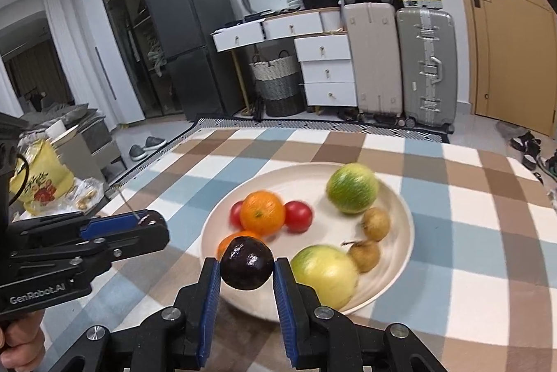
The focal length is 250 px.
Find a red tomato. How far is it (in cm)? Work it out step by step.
Location: (298, 212)
Endpoints: (299, 201), (299, 232)
Apparent size = 232 - 201 = 31 px
Actual size ≈ 3.7 cm
Distance from the camera = focal length * actual size / apparent size = 250 * 3.7 / 31 = 29.8 cm
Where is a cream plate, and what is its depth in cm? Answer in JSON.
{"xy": [294, 182], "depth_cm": 37.4}
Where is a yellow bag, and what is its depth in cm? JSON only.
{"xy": [49, 178], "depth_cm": 91.3}
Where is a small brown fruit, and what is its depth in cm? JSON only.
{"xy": [376, 221], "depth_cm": 24.9}
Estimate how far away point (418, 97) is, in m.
1.408
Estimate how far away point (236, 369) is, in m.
0.197
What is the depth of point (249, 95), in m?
2.477
